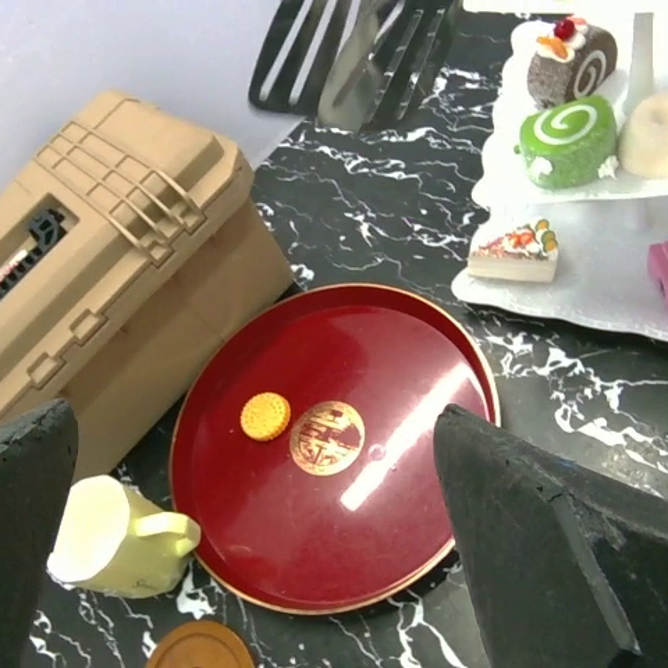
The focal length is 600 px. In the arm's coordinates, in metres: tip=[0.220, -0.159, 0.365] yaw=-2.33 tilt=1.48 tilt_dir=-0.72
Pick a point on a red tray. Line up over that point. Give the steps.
Red tray: pixel (316, 507)
Where the gripper would land: (470, 623)
Gap right in the image: about -0.109 m
Gap up in the image: about 0.099 m
Image right, in the arm's axes = (cos(yaw), sin(yaw)) = (cos(-2.33), sin(-2.33)) = (-0.688, -0.725)
Image up, in the arm's axes = (-sin(yaw), cos(yaw)) = (0.725, -0.688)
Move = gap right * image right + gap up * image up = -0.109 * (-0.688, -0.725) + 0.099 * (0.725, -0.688) = (0.147, 0.011) m
New position = tip + move = (0.220, -0.159) + (0.147, 0.011) = (0.367, -0.148) m
Length of the move = sqrt(0.147^2 + 0.011^2) = 0.147 m
Lined up before the move (within 0.02 m)? 0.147 >= 0.02, so no
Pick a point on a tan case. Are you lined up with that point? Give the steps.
Tan case: pixel (107, 323)
Where the gripper would land: (470, 623)
Gap right in the image: about -0.226 m
Gap up in the image: about 0.221 m
Image right, in the arm's axes = (cos(yaw), sin(yaw)) = (cos(-2.33), sin(-2.33)) = (-0.688, -0.725)
Image up, in the arm's axes = (-sin(yaw), cos(yaw)) = (0.725, -0.688)
Move = gap right * image right + gap up * image up = -0.226 * (-0.688, -0.725) + 0.221 * (0.725, -0.688) = (0.316, 0.012) m
New position = tip + move = (0.220, -0.159) + (0.316, 0.012) = (0.536, -0.147) m
Length of the move = sqrt(0.316^2 + 0.012^2) = 0.316 m
Lined up (within 0.02 m)? 0.316 >= 0.02, so no
